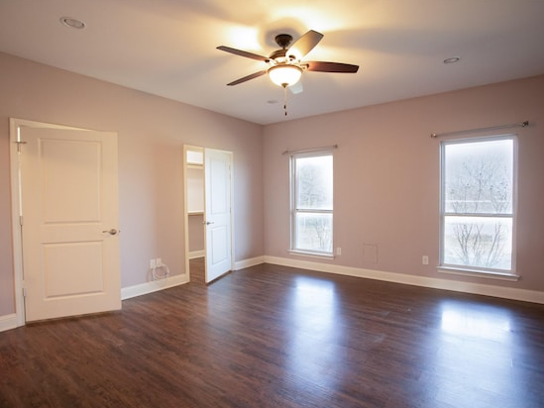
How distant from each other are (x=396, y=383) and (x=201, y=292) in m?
2.86

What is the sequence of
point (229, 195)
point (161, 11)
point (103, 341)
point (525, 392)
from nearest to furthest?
1. point (525, 392)
2. point (161, 11)
3. point (103, 341)
4. point (229, 195)

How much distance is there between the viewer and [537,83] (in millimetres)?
3710

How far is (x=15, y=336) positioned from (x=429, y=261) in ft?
16.3

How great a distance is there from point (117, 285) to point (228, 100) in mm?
2906

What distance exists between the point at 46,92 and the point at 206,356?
127 inches

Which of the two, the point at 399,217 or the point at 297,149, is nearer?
the point at 399,217

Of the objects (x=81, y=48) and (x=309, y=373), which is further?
(x=81, y=48)

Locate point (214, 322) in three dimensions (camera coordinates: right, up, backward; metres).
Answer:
(-0.61, -1.25, -3.33)

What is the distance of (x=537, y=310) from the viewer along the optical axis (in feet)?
11.6

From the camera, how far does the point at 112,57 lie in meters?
3.25

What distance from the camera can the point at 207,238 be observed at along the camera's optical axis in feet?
15.8

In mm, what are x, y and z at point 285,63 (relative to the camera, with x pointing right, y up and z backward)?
(120, 1202, -2709)

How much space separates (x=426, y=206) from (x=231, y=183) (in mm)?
3138

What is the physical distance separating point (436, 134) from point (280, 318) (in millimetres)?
3280

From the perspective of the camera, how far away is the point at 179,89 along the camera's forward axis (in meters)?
4.21

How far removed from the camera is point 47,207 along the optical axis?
11.2ft

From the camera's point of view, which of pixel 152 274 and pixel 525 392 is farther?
pixel 152 274

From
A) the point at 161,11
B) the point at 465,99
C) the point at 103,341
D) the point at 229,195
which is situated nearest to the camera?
the point at 161,11

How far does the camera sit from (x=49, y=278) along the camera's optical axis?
11.3 ft

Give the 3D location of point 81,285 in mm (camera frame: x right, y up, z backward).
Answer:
(-2145, -924, -3586)

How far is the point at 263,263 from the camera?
6.20m

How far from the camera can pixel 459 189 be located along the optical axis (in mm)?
4296
